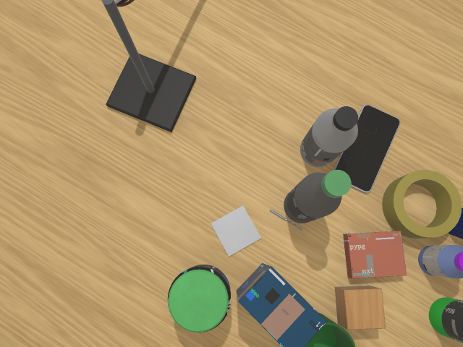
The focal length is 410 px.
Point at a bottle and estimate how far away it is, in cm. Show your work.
Pixel: (316, 196)
Edge pixels: (302, 179), (333, 211)
Apparent size = √((333 - 302)² + (211 - 179)²) = 45 px
Physical size ≈ 5.7 cm
Distance = focal length · physical size / apparent size = 410 · 5.7 / 45 = 51.9 cm
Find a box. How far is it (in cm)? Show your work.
Pixel: (279, 308)
Edge pixels: (262, 326), (296, 291)
Apparent size = √((296 - 262)² + (326 - 291)²) = 49 px
Physical size ≈ 6.0 cm
Distance = focal length · physical size / apparent size = 410 · 6.0 / 49 = 50.2 cm
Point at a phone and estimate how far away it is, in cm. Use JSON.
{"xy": [368, 147], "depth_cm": 69.3}
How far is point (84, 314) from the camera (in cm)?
64.6
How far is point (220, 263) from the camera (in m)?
0.663
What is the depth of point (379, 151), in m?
0.692
